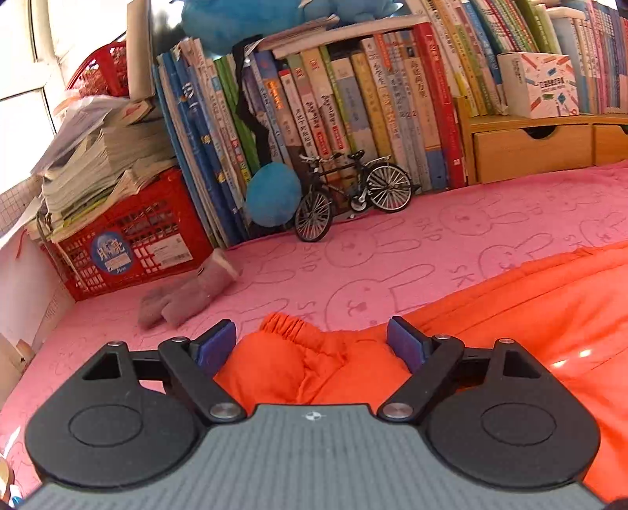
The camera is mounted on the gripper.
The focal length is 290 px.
Query: Distance of the point at (x=196, y=233) from the lens?
1) 681 millimetres 2) 370 millimetres
Result: 2)
Query: In this picture, how far from the camera is the point at (x=403, y=168)?
1) 372 millimetres 2) 216 millimetres
Result: 1)
Query: What is the distance between the camera and the point at (x=429, y=215)?
1) 1249 millimetres 2) 322 millimetres 3) 634 millimetres
Result: 2)
Query: How much extra distance from the camera does the point at (x=439, y=297) have compared with the point at (x=470, y=369)?
1) 247 millimetres 2) 860 millimetres 3) 132 millimetres 4) 461 millimetres
Result: 3)
Query: Do you think the point at (x=393, y=309) or the point at (x=338, y=272) is closer to the camera?
1) the point at (x=393, y=309) 2) the point at (x=338, y=272)
Result: 1)
Query: How far does the point at (x=403, y=168) sit from the point at (x=338, y=272)?
1) 282 millimetres 2) 189 millimetres 3) 421 millimetres
Result: 2)
Query: Give the 3D distance separating the point at (x=393, y=309) and the point at (x=429, y=215).
1) 85 millimetres 2) 46 millimetres 3) 286 millimetres 4) 156 millimetres
Result: 4)
